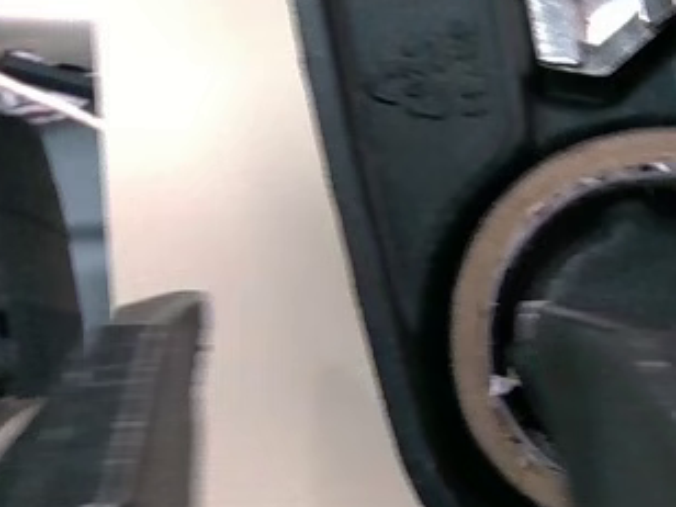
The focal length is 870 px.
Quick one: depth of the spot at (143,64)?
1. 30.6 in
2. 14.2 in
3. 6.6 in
3

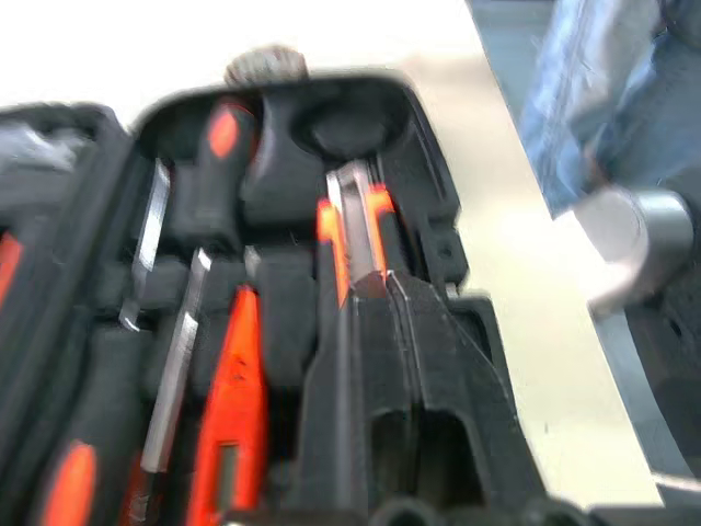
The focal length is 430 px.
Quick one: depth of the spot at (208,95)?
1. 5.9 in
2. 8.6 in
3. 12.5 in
2

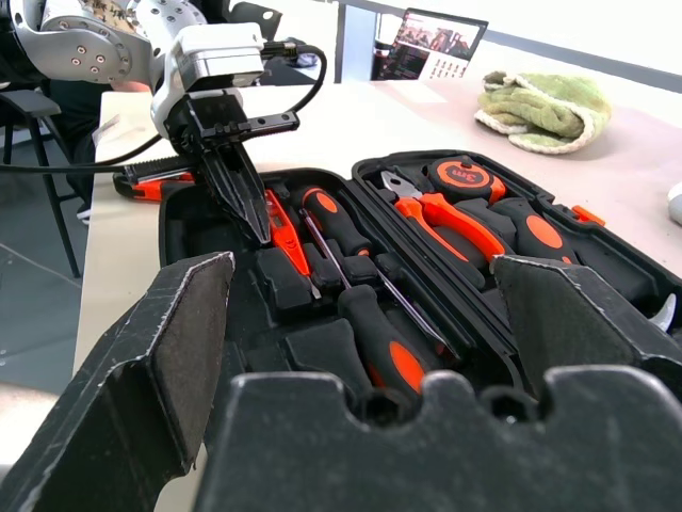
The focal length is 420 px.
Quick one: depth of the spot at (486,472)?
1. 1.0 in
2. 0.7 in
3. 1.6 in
3

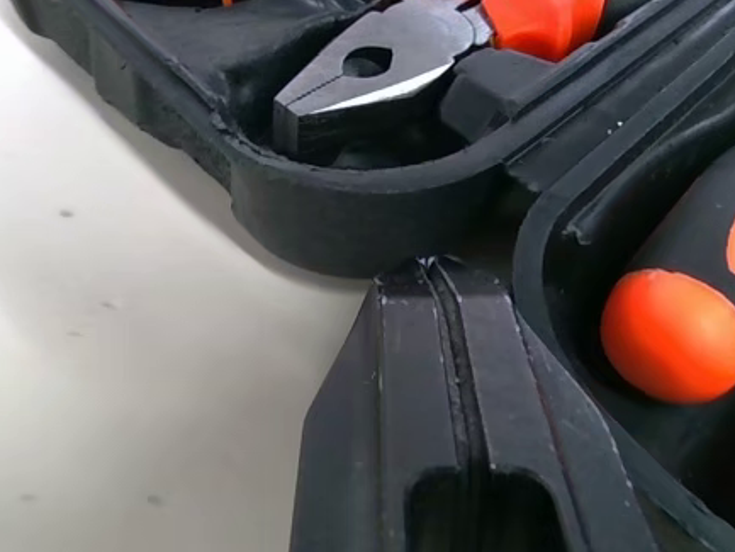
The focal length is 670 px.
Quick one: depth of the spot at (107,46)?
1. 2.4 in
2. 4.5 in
2

